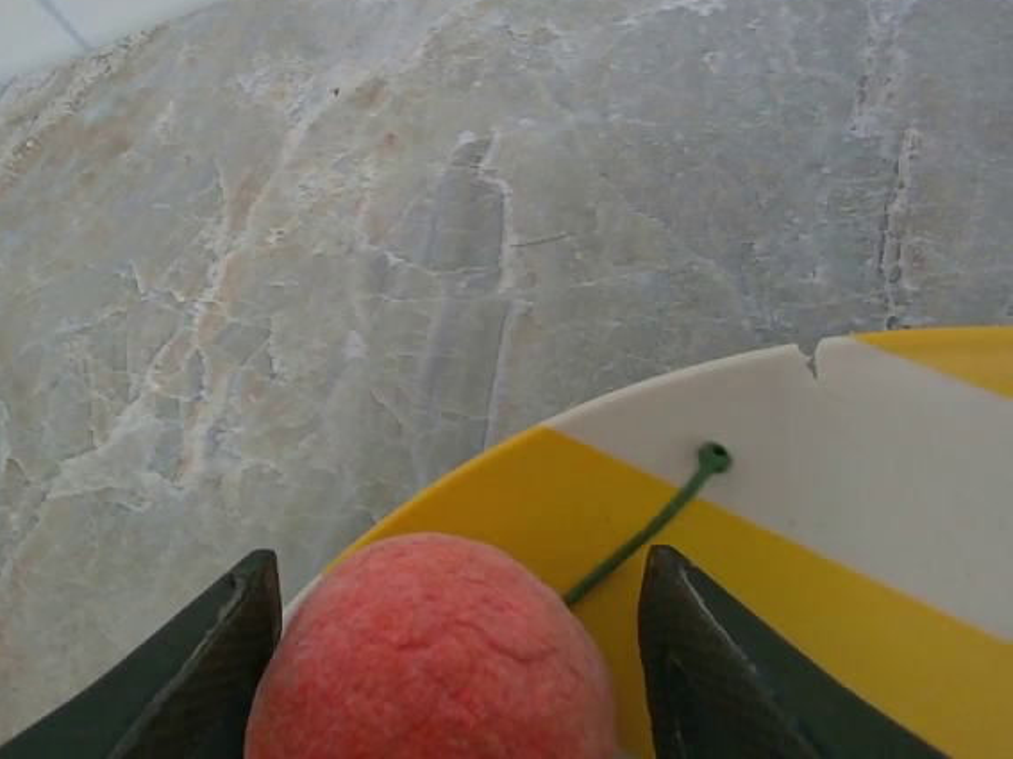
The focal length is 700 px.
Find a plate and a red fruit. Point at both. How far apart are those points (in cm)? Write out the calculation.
Plate: pixel (870, 492), depth ≈ 9.2 cm
Red fruit: pixel (431, 661), depth ≈ 7.0 cm
Difference in the image plane ≈ 5.9 cm
Depth difference = 9.2 - 7.0 = 2.2 cm
Total distance = √(difference in the image plane² + depth difference²) = √(5.9² + 2.2²) = 6.3 cm
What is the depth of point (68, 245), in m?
0.171
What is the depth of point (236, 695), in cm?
7.8
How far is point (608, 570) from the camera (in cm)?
9.8
